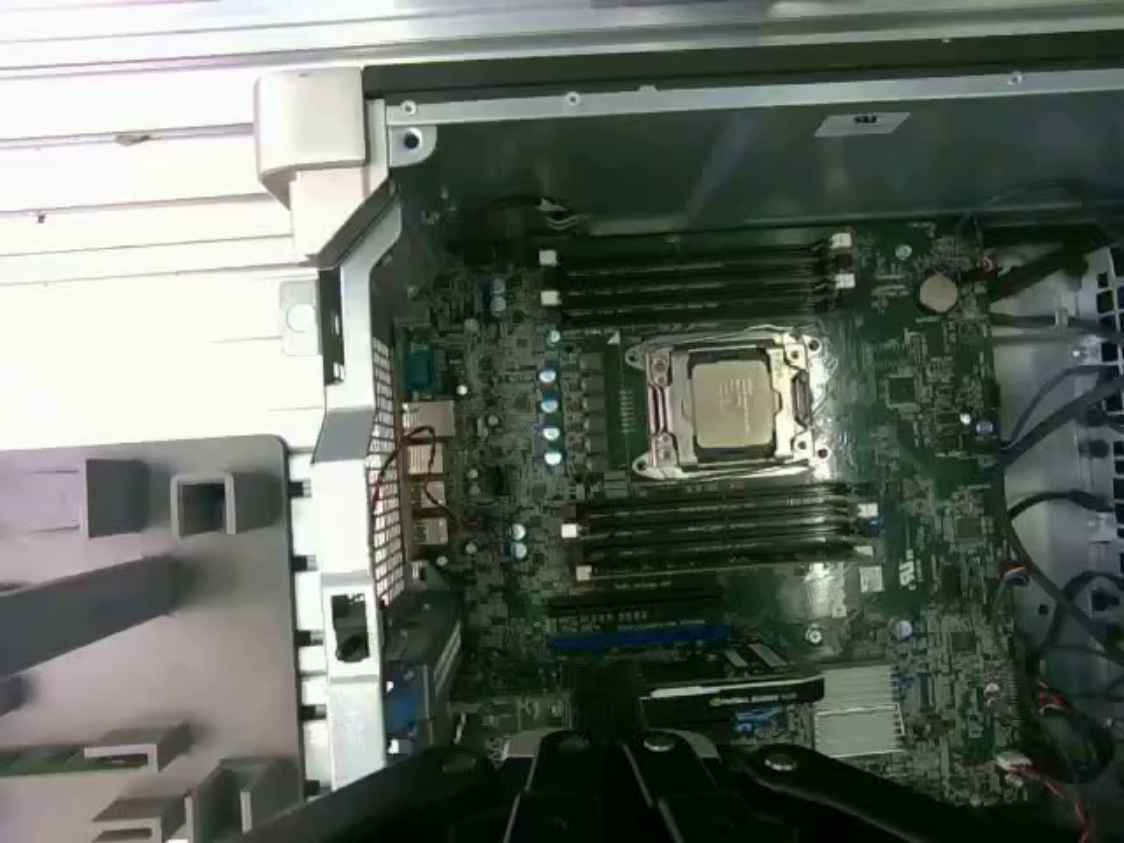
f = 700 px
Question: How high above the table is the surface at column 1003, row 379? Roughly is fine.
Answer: 0 centimetres

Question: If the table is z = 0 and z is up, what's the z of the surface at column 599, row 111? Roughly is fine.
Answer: 16 centimetres

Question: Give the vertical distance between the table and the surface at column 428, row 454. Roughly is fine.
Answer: 4 centimetres

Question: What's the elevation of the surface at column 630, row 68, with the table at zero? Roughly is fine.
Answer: 16 centimetres

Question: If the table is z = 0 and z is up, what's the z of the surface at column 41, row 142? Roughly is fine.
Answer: 0 centimetres

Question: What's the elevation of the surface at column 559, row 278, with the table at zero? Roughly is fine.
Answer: 2 centimetres

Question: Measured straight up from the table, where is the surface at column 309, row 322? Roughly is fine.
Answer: 15 centimetres

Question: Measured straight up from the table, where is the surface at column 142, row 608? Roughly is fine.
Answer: 2 centimetres

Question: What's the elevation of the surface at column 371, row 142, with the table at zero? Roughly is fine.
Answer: 16 centimetres

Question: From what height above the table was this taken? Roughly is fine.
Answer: 37 centimetres

